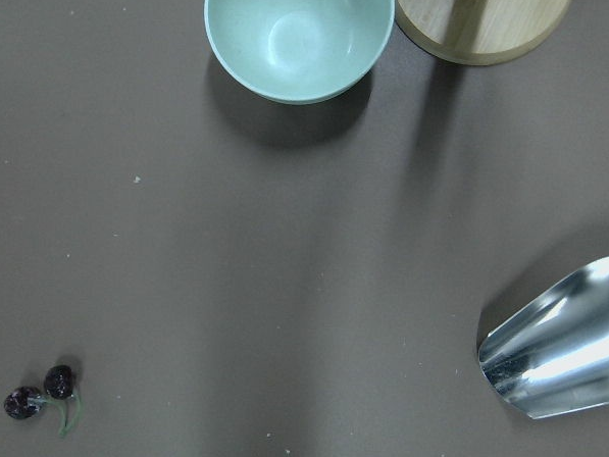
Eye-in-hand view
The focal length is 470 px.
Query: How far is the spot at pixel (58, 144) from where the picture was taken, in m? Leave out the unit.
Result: 0.394
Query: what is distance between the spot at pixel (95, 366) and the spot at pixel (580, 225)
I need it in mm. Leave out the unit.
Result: 401
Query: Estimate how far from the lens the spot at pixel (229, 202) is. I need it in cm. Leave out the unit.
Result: 38.4
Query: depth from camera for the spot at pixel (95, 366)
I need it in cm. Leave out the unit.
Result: 38.0
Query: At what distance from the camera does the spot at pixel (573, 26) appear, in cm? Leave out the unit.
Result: 37.9
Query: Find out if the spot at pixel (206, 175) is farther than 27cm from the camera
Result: Yes
